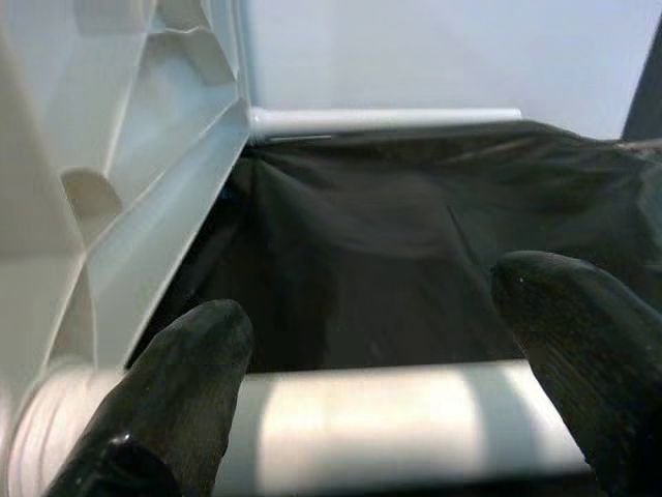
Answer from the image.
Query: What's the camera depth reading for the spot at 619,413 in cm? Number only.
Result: 6.1
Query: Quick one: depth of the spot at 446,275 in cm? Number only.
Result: 27.7
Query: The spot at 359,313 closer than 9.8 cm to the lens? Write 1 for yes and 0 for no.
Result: 0
